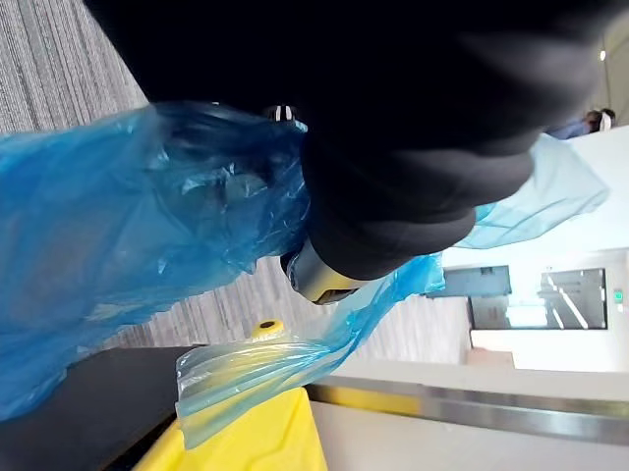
Are the camera and the blue bag at (119, 226) less than 80 millimeters apart? Write 1 for yes and 0 for no.
0

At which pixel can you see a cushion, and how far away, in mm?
This photo doesn't show any cushion.

